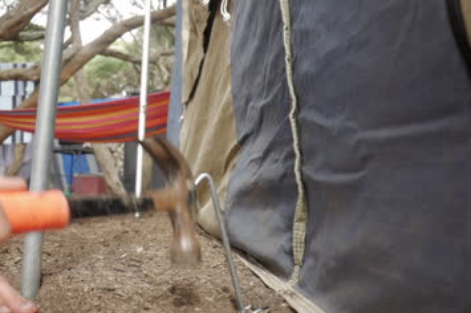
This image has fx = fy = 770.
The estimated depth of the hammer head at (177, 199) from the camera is 81.3 centimeters.
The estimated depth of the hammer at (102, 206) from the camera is 74.1 centimeters.
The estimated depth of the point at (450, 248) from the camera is 74.4 centimeters.
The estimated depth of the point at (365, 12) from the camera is 88.2 centimeters.
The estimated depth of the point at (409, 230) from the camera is 80.2 centimeters.
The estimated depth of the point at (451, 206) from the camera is 74.6 centimeters.
